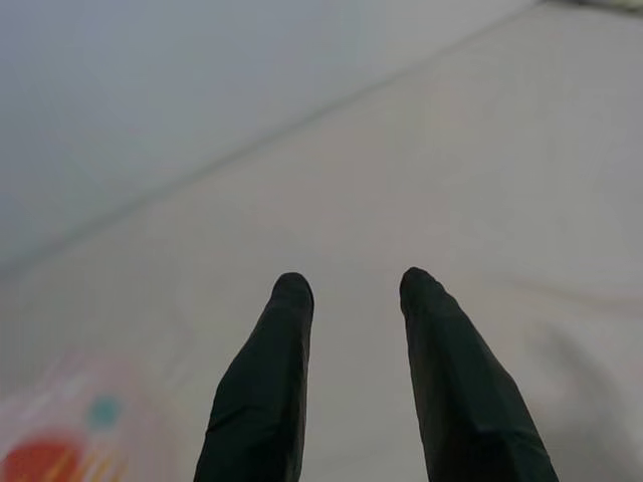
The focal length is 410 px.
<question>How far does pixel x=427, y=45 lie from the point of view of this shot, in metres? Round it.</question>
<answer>0.82 metres.</answer>
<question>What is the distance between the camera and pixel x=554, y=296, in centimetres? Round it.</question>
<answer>42 centimetres.</answer>
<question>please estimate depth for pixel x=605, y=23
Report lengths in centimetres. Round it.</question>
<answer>80 centimetres.</answer>
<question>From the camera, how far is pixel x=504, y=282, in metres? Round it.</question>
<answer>0.44 metres.</answer>
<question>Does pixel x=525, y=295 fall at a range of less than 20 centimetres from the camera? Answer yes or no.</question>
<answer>No.</answer>
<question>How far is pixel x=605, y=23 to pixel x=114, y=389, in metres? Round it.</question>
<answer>1.04 metres.</answer>
